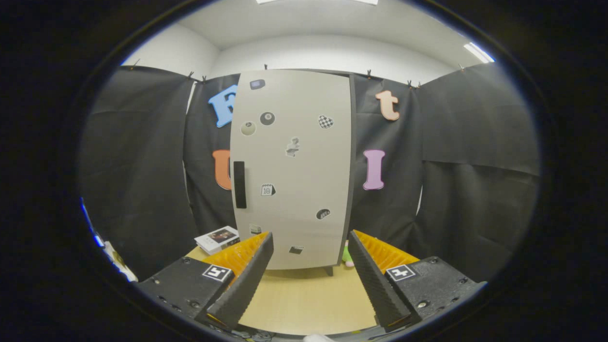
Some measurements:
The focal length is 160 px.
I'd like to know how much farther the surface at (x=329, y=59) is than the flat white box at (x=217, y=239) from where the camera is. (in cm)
32.2 centimeters
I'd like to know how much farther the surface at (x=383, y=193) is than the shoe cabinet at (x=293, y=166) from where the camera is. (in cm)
58.7 centimeters
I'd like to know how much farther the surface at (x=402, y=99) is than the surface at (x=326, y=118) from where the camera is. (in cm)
51.7 centimeters
